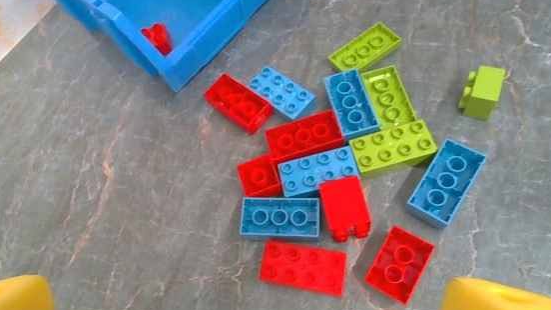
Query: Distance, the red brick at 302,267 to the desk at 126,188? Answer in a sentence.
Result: It's about 19.7 cm.
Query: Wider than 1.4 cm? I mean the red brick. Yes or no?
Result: yes
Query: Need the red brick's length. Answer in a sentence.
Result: I make the red brick about 6.4 cm.
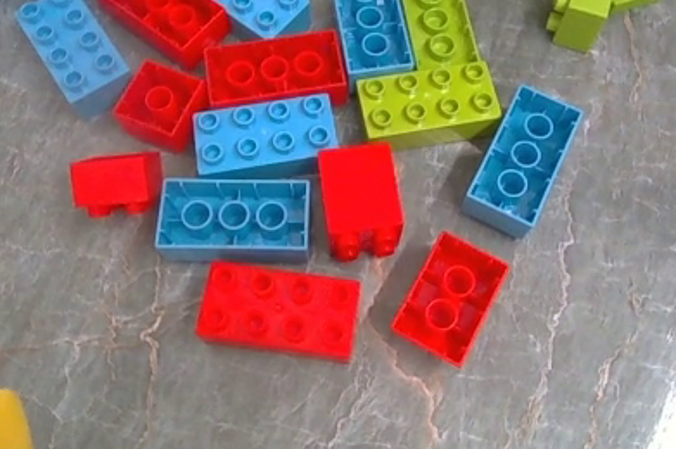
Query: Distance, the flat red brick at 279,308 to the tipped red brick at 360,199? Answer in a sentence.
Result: It's about 5.6 cm.
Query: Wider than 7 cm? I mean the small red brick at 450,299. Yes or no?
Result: no
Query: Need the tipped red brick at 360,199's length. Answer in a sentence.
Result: I make the tipped red brick at 360,199 about 5.0 cm.
